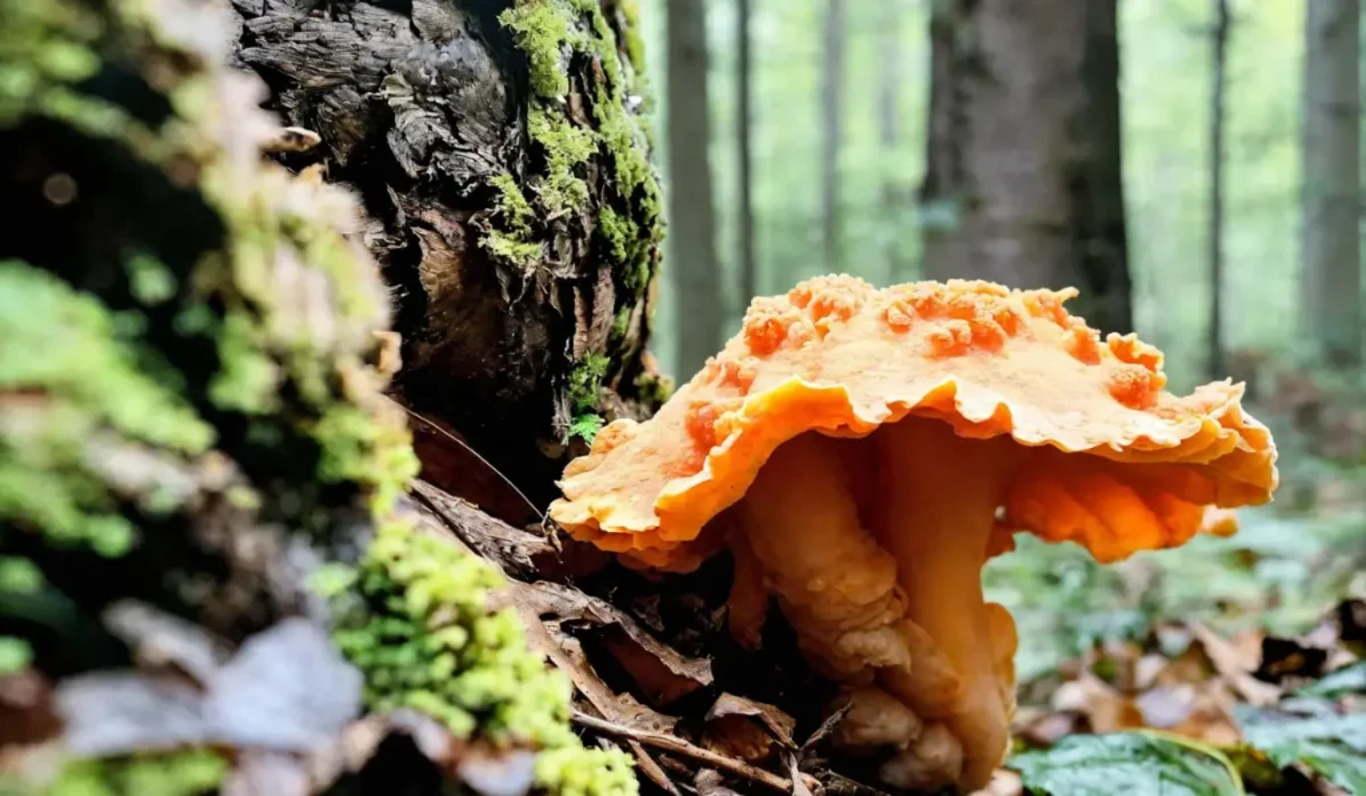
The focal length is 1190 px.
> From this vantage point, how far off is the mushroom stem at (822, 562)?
20.0cm
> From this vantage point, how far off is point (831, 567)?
20.0cm
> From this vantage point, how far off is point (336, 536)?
12.5cm
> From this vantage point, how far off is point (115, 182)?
11.0cm
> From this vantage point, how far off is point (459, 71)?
20.5cm
